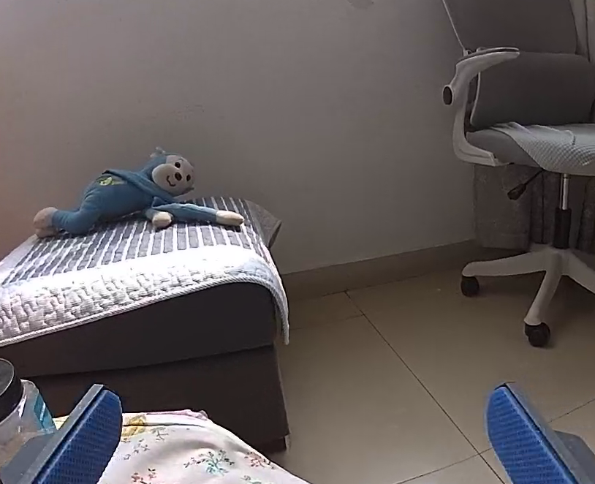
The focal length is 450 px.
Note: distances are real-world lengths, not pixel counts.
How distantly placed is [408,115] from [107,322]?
40.43 inches

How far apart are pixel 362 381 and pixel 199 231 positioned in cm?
47.4

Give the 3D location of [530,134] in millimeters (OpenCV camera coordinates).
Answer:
(514, -244, 890)

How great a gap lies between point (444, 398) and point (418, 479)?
0.737ft

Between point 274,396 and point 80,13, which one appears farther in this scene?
point 80,13

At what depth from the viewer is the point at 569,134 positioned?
0.824 meters

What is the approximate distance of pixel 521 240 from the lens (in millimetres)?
1340

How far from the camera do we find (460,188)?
137.5 cm

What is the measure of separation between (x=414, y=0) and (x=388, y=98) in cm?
32.2

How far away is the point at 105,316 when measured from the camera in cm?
58.1

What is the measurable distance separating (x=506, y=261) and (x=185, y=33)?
1080 mm

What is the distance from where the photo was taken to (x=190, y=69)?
1.099 metres

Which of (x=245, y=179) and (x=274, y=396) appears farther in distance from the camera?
(x=245, y=179)

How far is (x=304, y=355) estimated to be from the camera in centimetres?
105.2

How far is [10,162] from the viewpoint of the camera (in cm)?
104.0

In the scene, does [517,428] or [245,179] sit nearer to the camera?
[517,428]

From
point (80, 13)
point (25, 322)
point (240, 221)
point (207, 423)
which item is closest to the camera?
point (207, 423)

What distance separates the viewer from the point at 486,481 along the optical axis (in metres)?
0.622

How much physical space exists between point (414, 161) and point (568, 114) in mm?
496

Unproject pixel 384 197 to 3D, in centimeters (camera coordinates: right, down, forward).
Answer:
(25.7, -13.3, 132.9)

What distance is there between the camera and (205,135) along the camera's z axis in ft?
3.807

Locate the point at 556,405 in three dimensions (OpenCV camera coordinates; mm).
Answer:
(518, 321, 754)

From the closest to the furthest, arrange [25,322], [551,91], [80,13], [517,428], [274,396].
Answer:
[517,428] → [25,322] → [274,396] → [80,13] → [551,91]
